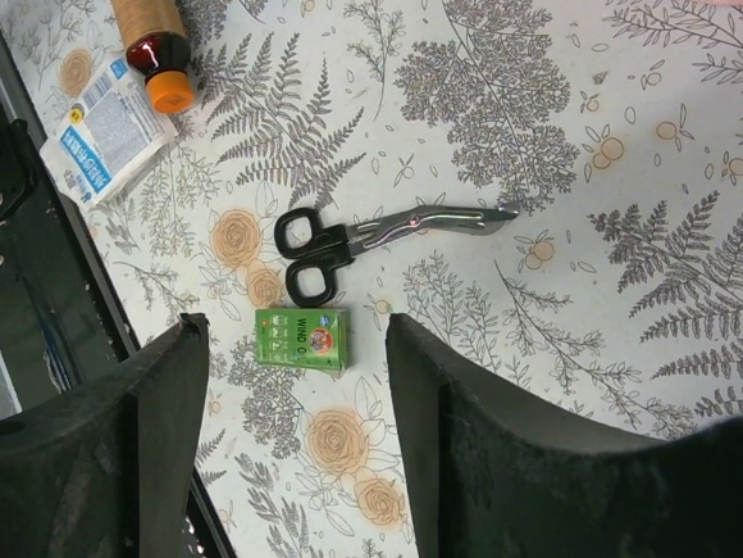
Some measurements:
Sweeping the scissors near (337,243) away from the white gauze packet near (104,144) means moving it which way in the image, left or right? right
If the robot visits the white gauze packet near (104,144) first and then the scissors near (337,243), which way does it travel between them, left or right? right
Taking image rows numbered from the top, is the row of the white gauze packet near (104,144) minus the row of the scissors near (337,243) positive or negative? negative
